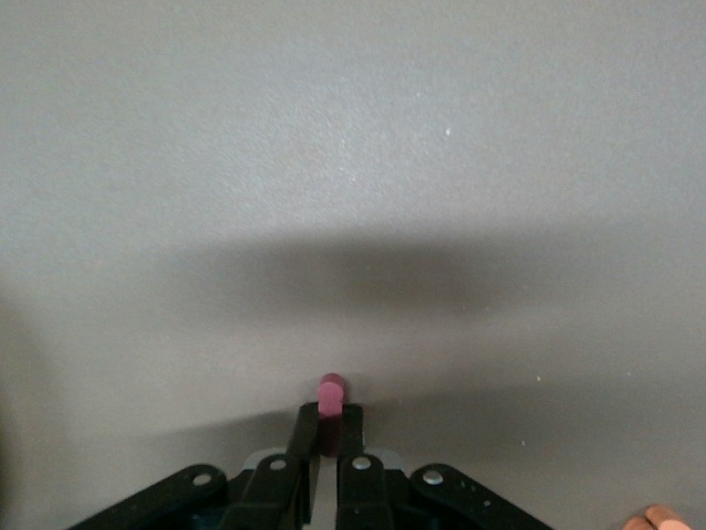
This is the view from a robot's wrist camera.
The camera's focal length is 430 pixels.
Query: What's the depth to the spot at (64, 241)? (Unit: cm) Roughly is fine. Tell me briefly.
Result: Seen from the camera, the spot at (64, 241) lies at a depth of 15 cm.
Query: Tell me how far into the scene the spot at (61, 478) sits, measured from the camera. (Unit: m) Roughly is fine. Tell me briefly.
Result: From the viewpoint of this photo, the spot at (61, 478) is 0.16 m away.
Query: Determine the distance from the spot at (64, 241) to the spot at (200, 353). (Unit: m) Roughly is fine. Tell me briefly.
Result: Straight-line distance, the spot at (64, 241) to the spot at (200, 353): 0.06 m.
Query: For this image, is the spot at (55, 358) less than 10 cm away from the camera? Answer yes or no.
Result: no
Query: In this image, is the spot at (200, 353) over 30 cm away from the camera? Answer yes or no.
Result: no
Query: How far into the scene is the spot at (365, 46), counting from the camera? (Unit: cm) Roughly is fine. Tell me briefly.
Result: From the lens, the spot at (365, 46) is about 14 cm away.
